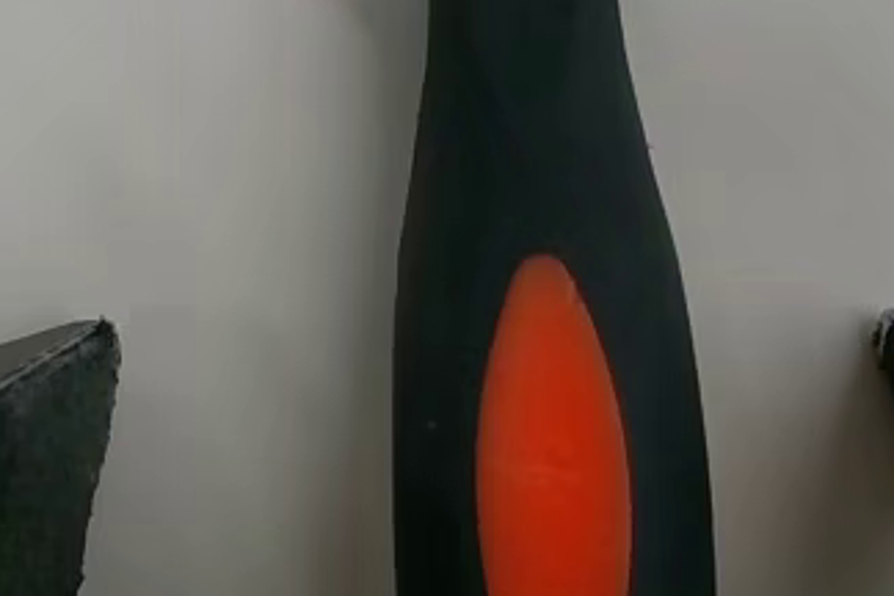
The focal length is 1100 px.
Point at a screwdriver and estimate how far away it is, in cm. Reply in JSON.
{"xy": [550, 434], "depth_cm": 8.1}
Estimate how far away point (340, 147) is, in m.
0.107
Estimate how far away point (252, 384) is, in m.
0.102
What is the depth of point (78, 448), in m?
0.086
